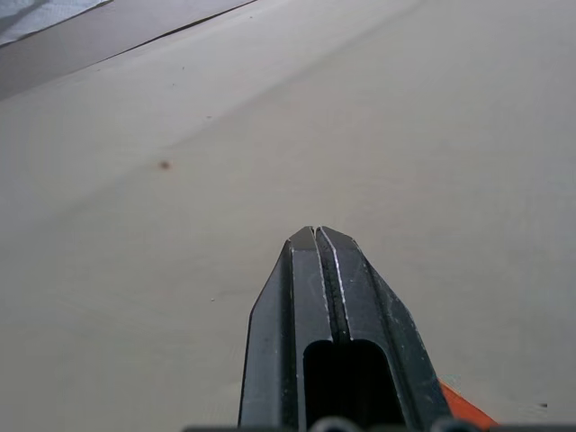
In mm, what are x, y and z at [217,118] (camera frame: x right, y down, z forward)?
(-26, -35, 129)

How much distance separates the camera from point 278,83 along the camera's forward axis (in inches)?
5.60

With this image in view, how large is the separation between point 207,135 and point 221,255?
0.048 meters

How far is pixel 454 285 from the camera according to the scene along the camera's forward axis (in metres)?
0.094

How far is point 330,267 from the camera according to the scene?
0.220 ft

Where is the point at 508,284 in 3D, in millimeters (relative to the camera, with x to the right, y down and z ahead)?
(59, 19, 94)

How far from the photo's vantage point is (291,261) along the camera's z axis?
6.8 cm

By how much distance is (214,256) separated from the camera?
0.321 feet

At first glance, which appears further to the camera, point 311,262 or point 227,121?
point 227,121

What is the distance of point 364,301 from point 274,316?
0.016 m

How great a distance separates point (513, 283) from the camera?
0.311 ft

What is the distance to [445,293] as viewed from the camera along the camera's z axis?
0.302ft

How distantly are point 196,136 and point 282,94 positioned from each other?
38 mm

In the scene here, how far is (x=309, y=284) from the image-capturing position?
0.063 m

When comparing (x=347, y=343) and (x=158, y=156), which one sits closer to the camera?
(x=347, y=343)

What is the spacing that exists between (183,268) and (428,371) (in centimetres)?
6.5

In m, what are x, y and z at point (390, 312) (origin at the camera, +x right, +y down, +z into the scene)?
(0.018, 0.017, 0.062)

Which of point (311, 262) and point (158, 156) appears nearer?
point (311, 262)

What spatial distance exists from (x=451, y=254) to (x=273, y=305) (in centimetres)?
6.2

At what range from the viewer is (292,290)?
62 mm

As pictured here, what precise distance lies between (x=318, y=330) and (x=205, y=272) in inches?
1.92
